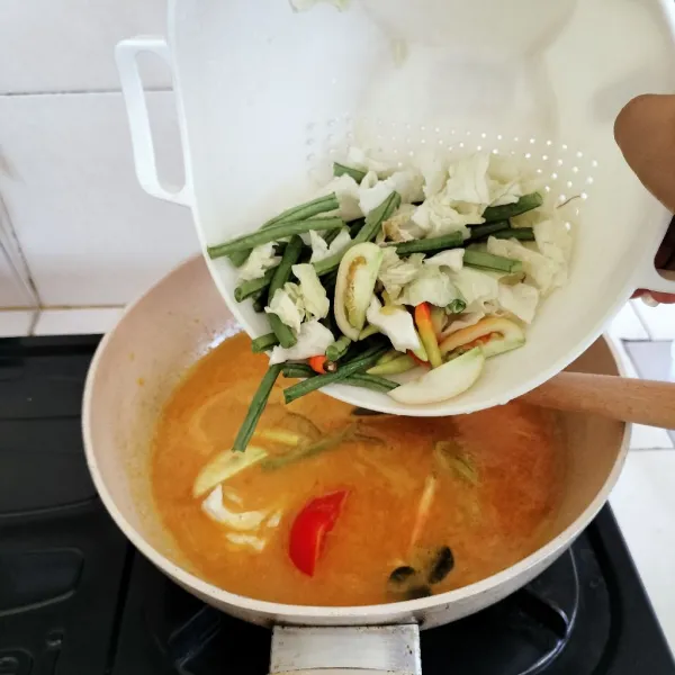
From end to end, how long is the green bean at (272, 235)?
A: 0.03 m B: 0.13 m C: 0.06 m D: 0.27 m
C

Across, is the green bean at (272, 235) bigger than 0.02 m?
A: Yes B: No
B

